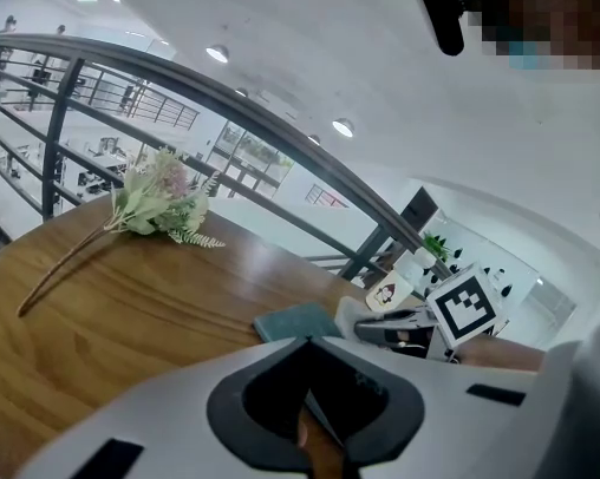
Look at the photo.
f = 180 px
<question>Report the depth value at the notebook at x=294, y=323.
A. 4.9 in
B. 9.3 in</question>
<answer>B</answer>
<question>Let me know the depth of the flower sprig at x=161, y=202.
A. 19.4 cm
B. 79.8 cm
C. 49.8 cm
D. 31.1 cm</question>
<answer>A</answer>
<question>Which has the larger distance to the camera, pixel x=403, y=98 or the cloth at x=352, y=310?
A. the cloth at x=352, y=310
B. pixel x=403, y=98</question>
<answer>B</answer>
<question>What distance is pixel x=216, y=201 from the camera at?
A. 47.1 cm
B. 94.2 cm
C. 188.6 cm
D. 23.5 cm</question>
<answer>C</answer>
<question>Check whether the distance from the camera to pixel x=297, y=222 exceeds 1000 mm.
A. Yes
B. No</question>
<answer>B</answer>
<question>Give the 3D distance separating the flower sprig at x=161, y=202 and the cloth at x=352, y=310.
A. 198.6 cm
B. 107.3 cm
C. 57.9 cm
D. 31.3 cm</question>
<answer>D</answer>
